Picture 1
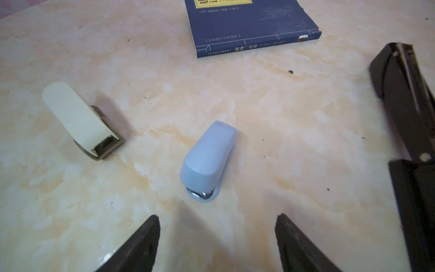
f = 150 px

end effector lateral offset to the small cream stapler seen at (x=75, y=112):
11cm left
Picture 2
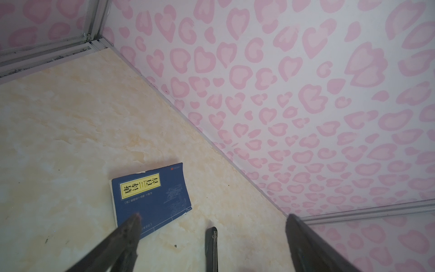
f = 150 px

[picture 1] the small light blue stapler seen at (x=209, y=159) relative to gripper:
0cm left, then 3cm up, then 2cm forward
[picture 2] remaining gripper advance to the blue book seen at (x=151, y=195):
21cm
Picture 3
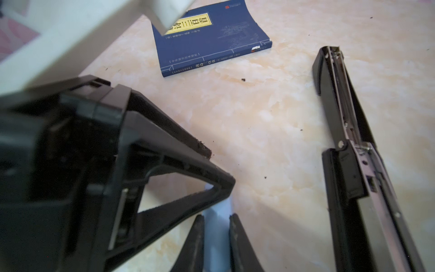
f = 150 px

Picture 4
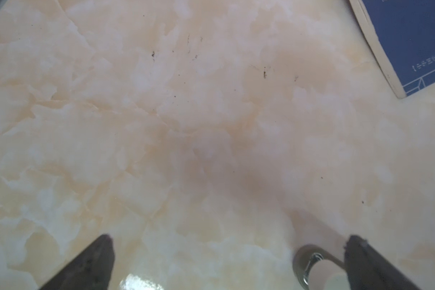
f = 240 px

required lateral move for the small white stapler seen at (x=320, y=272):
Right
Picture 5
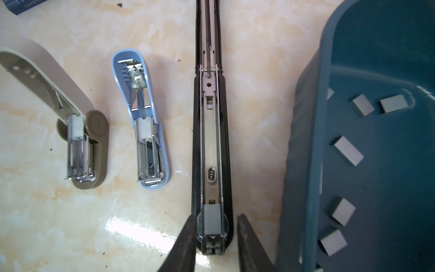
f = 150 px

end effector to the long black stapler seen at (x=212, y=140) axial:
5cm
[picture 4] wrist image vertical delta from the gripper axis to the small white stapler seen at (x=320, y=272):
6cm down
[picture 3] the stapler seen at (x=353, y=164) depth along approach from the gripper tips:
3cm
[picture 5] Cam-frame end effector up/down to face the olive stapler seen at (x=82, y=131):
Up
